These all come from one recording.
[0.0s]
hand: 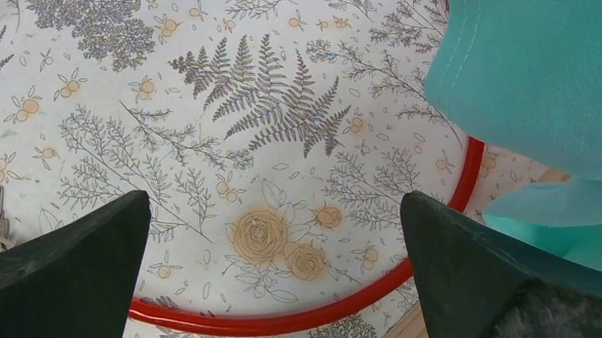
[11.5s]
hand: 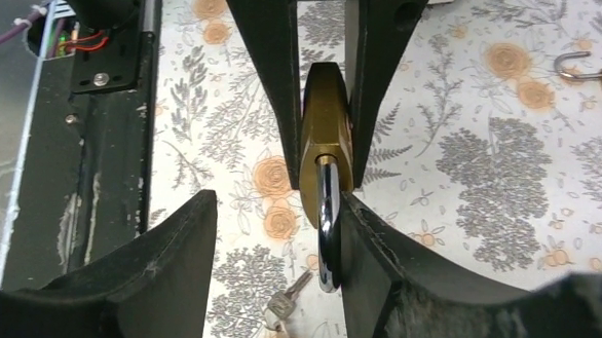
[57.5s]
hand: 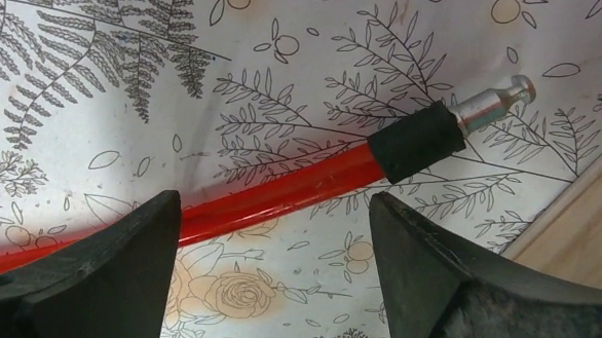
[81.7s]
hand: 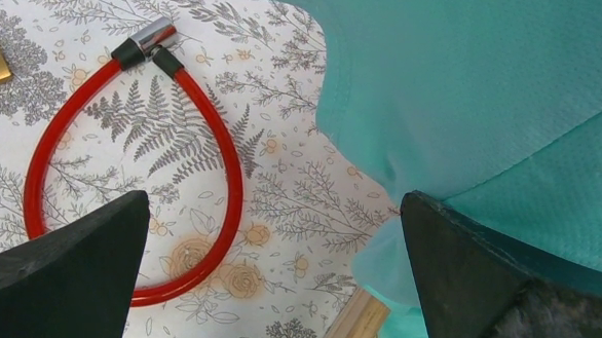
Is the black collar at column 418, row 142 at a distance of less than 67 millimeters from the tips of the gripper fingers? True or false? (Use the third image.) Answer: True.
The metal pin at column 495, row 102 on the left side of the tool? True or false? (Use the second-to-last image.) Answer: False.
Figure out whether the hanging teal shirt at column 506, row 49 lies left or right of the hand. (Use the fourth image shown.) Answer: right
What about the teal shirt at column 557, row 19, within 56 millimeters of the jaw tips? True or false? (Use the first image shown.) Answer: False.
